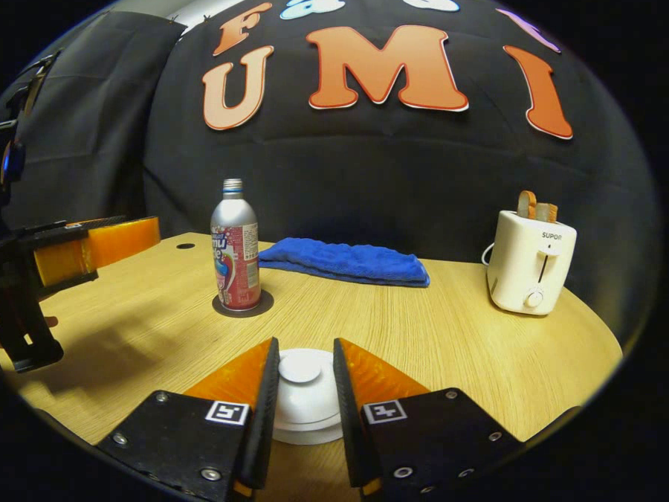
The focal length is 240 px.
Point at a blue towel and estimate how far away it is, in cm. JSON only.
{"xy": [368, 265], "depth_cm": 44.3}
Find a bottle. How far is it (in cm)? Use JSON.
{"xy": [232, 218], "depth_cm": 26.9}
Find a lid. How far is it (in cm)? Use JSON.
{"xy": [308, 406], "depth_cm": 10.6}
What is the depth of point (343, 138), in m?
0.488
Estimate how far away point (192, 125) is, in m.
0.654
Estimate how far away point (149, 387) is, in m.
0.152
